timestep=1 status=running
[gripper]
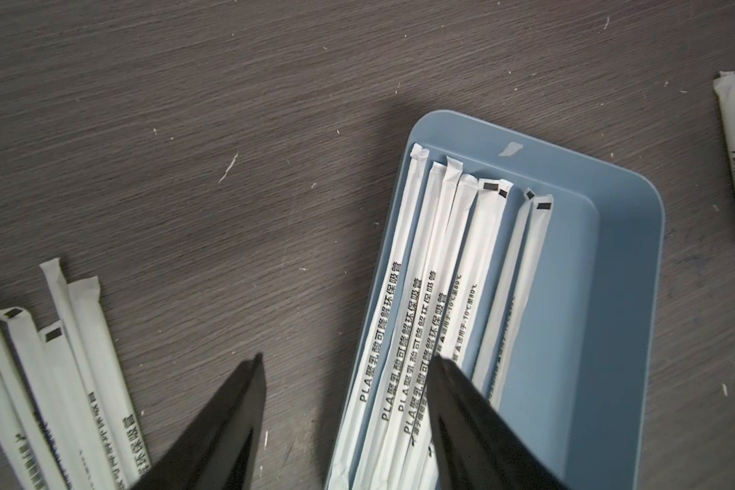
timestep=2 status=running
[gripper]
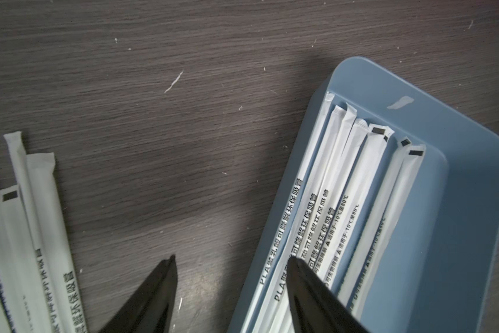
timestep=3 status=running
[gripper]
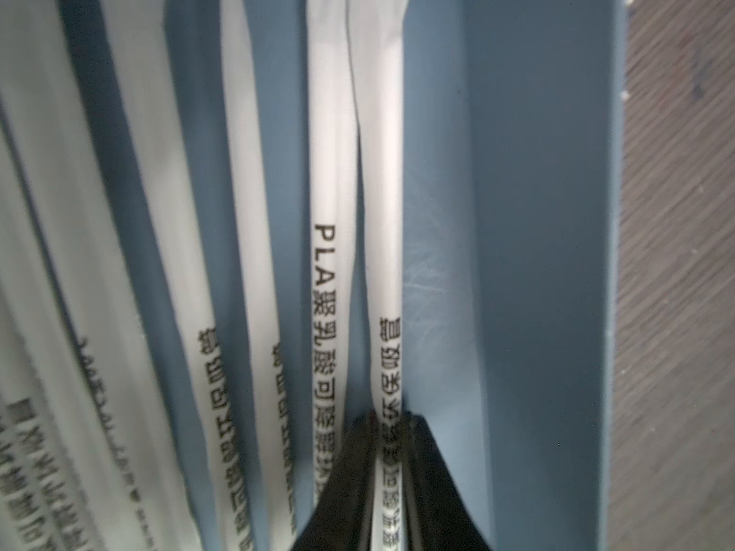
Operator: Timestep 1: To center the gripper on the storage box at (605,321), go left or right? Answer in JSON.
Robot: {"answer": "right"}
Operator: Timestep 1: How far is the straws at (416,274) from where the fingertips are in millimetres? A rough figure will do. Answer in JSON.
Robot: {"answer_mm": 130}
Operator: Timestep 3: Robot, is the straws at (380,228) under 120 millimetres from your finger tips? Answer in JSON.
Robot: {"answer": true}
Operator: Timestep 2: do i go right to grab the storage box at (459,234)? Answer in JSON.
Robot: {"answer": true}
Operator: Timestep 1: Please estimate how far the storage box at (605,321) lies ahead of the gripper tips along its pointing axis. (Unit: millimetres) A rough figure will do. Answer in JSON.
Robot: {"answer_mm": 99}
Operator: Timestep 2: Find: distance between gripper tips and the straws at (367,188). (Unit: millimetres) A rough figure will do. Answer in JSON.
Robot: {"answer_mm": 163}
